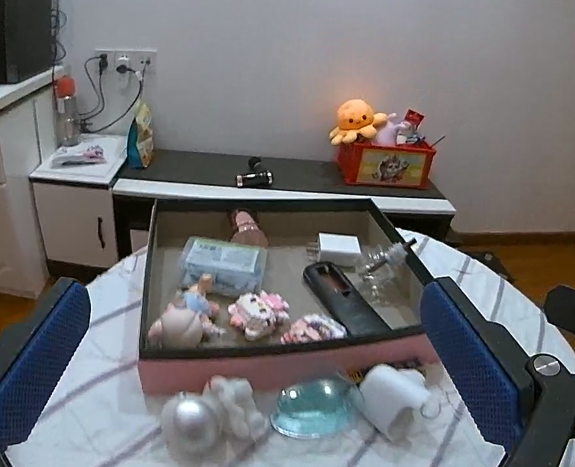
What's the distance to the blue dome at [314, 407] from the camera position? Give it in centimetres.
30.9 cm.

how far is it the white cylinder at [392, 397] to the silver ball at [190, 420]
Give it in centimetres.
14.9 cm.

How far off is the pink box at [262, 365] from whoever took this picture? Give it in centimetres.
30.2 cm.

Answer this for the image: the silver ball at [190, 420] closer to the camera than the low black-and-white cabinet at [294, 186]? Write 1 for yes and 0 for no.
1

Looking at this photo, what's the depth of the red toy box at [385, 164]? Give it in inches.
55.0 in.

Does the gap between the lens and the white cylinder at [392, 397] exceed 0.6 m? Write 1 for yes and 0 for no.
0

